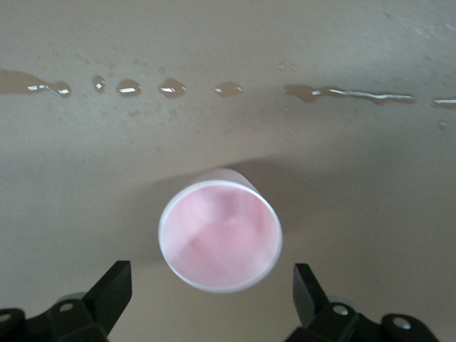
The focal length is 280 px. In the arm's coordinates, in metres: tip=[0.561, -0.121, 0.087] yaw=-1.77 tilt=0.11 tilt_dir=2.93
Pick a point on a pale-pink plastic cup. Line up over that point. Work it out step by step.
Pale-pink plastic cup: pixel (221, 231)
Going straight down, the gripper lands at: (219, 219)
Gap right in the picture: about 0.002 m
Gap up in the picture: about -0.009 m
Picture right, in the arm's axes = (cos(yaw), sin(yaw)) = (cos(-1.77), sin(-1.77)) = (-0.198, -0.980)
Picture up, in the arm's axes = (-sin(yaw), cos(yaw)) = (0.980, -0.198)
Move = gap right * picture right + gap up * picture up = 0.002 * (-0.198, -0.980) + (-0.009) * (0.980, -0.198) = (-0.009, 0.000) m
New position = tip + move = (0.561, -0.121) + (-0.009, 0.000) = (0.552, -0.121) m
Distance to move = sqrt((-0.009)^2 + 0.000^2) = 0.009 m
Lined up already (within 0.02 m)? 0.009 < 0.02, so yes
